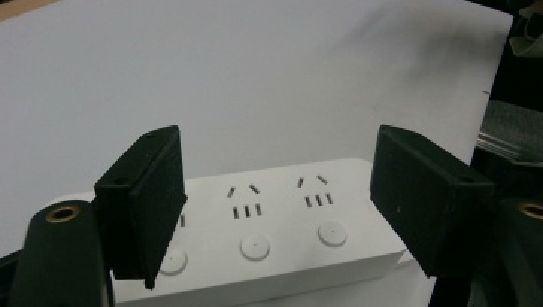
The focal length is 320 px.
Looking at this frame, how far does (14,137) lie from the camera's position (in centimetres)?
25.4

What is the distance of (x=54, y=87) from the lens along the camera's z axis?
302 mm

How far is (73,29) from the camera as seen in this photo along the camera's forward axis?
37.9 centimetres

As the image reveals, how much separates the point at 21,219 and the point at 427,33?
0.454m

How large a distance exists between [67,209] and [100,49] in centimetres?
34.0

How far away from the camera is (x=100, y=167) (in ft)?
0.777

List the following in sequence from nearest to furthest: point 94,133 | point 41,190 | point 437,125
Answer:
point 41,190
point 94,133
point 437,125

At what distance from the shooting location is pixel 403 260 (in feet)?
0.636

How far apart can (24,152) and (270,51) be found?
0.831 feet

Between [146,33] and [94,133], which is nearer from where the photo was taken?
[94,133]

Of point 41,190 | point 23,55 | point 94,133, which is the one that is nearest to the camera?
point 41,190

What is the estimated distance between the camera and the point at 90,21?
1.294 feet

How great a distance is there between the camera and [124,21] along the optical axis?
39.8cm

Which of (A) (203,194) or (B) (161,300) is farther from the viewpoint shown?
(A) (203,194)

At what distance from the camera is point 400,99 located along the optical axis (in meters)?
0.315

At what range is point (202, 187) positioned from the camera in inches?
7.53

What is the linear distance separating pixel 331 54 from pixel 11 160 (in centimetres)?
31.6

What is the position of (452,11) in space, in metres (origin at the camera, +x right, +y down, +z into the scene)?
(0.248, -0.195, 0.459)

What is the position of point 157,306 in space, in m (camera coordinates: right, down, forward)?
(-0.056, 0.076, 0.155)

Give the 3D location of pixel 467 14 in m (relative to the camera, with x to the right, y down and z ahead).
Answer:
(0.266, -0.190, 0.456)

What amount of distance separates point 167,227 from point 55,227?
0.031 metres

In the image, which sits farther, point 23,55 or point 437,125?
point 23,55

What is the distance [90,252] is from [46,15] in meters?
0.466
